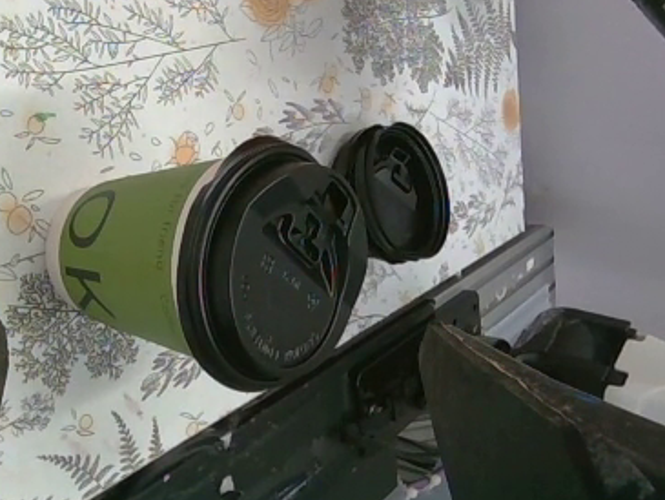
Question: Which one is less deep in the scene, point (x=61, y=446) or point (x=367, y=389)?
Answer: Point (x=61, y=446).

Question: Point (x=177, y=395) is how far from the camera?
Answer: 37 centimetres.

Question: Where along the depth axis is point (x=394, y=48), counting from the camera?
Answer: 54 centimetres.

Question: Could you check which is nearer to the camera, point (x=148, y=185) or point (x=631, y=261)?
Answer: Point (x=148, y=185).

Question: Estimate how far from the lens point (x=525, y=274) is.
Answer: 77 centimetres.

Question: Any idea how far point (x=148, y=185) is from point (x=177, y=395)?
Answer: 15 centimetres.

